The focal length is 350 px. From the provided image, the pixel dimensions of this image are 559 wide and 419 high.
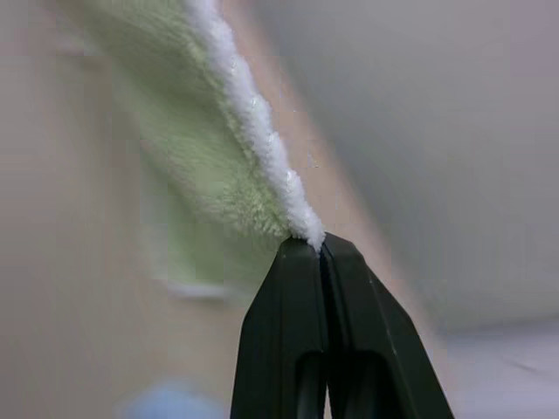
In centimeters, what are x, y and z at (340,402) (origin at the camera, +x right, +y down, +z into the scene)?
(1.3, 3.7, 6.6)

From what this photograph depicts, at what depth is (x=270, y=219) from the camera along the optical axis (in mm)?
92

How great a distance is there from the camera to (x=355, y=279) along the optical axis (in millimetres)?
70

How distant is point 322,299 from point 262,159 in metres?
0.04

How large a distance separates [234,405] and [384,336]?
2.8 centimetres

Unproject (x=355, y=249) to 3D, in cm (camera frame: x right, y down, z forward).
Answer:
(1.9, 0.9, 8.0)

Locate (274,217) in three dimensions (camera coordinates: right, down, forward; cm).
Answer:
(0.0, 0.2, 9.0)

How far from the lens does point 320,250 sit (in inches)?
3.23

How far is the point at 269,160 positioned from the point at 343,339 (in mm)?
44

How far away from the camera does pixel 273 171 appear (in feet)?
0.28

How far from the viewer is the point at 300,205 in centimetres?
8.5

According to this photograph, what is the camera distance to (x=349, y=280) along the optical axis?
0.228 feet

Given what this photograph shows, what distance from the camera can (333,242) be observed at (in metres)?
0.08

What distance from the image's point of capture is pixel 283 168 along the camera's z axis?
86 millimetres

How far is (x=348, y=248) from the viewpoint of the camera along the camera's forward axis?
0.08 meters
